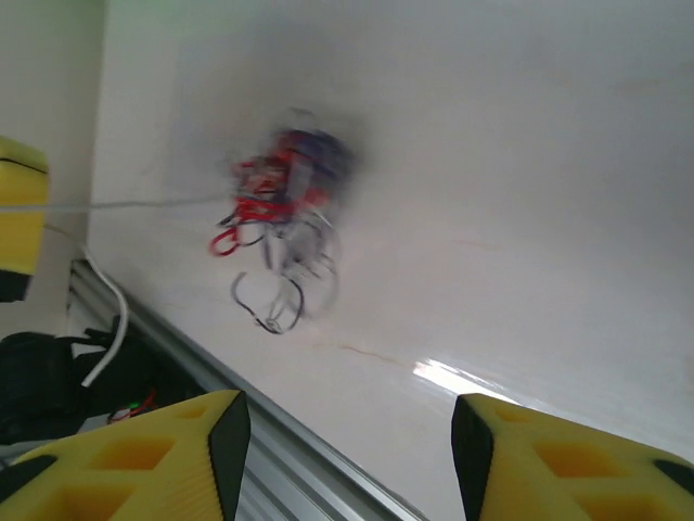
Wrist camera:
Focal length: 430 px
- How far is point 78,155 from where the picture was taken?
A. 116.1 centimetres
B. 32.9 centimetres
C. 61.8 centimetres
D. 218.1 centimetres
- C
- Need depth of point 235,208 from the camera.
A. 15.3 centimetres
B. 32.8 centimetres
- B
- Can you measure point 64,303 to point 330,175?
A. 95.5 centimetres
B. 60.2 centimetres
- B
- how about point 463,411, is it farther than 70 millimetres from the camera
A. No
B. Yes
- B
